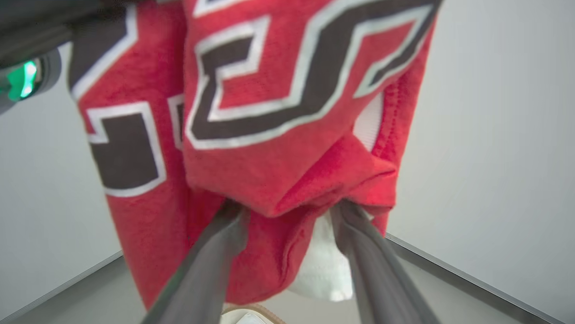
The camera sees the jersey at (286, 87) at a depth of 0.059 meters.
The camera sees point (461, 234) at a depth of 0.544 meters.
The camera sees point (540, 164) at a depth of 0.416 meters.
The camera sees point (515, 240) at a depth of 0.482 meters.
The camera sees point (234, 228) at a depth of 0.082 meters.
